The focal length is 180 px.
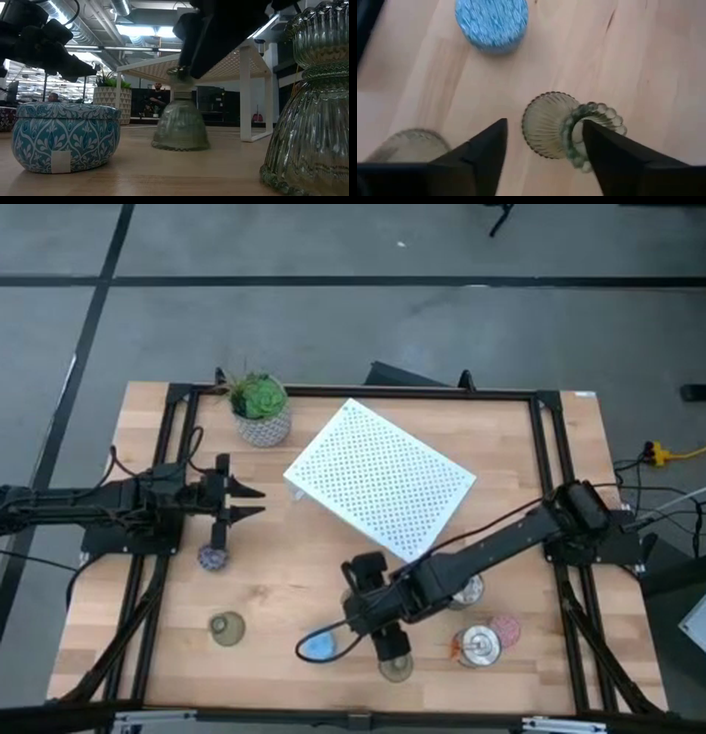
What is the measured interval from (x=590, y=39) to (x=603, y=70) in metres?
0.038

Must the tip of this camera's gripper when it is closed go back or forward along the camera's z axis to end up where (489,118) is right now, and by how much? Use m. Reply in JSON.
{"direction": "forward", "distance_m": 0.069}

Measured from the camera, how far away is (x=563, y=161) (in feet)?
0.601

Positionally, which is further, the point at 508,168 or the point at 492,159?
the point at 508,168

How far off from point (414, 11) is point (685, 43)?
0.307 metres

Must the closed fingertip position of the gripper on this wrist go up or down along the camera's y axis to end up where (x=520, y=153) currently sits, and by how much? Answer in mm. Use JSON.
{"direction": "down", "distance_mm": 38}

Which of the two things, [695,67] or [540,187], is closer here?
[540,187]

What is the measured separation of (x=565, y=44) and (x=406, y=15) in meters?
0.167

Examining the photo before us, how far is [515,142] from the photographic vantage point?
0.587 ft

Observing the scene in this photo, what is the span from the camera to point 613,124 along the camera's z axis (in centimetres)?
11.4

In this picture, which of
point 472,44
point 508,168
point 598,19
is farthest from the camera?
point 598,19

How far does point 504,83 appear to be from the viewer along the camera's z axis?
0.599 ft

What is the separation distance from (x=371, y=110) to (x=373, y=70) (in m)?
0.038

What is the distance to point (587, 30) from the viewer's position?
19.7 cm

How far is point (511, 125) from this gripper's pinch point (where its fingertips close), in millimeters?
77

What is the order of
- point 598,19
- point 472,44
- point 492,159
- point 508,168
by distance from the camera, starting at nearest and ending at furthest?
point 492,159, point 472,44, point 508,168, point 598,19

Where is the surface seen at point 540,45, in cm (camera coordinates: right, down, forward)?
(1.1, -5.5, 19.0)

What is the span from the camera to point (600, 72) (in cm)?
19.5

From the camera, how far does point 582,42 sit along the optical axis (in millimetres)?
196

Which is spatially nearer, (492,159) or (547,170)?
(492,159)

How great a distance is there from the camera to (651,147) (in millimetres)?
196

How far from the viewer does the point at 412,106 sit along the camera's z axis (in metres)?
0.171

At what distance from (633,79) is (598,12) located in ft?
0.284

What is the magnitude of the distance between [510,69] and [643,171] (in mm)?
150

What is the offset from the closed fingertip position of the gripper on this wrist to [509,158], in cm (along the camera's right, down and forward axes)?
(-3.2, 4.3, 6.8)

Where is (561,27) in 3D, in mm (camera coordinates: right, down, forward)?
(34, -78, 194)

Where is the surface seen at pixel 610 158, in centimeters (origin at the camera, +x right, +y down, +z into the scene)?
(3.4, 2.6, 7.5)
